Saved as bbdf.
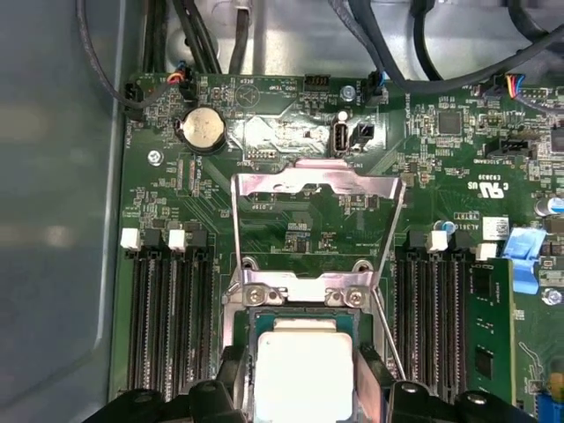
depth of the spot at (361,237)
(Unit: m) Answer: 0.169 m from the camera.
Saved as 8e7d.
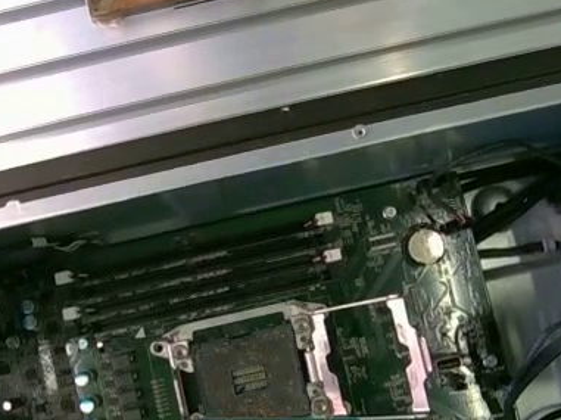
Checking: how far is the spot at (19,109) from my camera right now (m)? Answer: Close to 0.356 m.
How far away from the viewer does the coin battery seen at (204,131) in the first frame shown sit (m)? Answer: 0.167 m from the camera.
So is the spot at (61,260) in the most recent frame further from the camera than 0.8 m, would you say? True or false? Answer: false
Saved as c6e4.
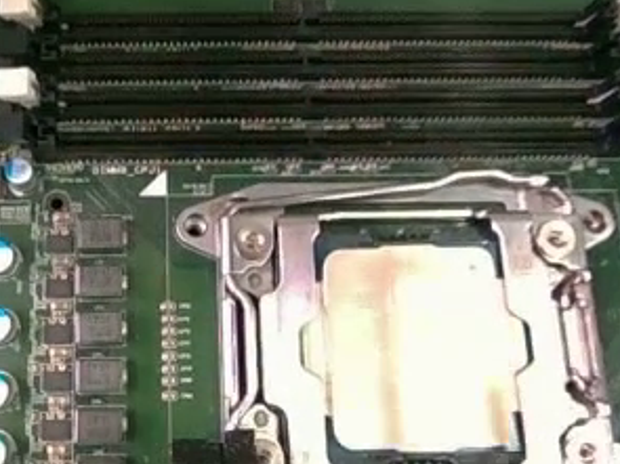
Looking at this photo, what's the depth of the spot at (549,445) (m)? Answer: 0.191 m from the camera.
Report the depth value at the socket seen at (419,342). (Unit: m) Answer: That's 0.189 m.
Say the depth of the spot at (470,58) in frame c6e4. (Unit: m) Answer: Close to 0.211 m.
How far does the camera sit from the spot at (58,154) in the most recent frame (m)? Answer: That's 0.185 m.
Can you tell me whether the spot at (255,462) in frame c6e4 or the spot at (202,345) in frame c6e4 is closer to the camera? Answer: The spot at (255,462) in frame c6e4 is in front.
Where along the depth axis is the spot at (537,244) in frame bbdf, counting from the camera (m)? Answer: The depth is 0.164 m.
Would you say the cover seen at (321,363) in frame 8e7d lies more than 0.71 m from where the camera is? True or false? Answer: false
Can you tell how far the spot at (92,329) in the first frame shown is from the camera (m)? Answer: Estimated at 0.150 m.
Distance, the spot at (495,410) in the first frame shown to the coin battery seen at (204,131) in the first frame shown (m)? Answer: Close to 0.152 m.
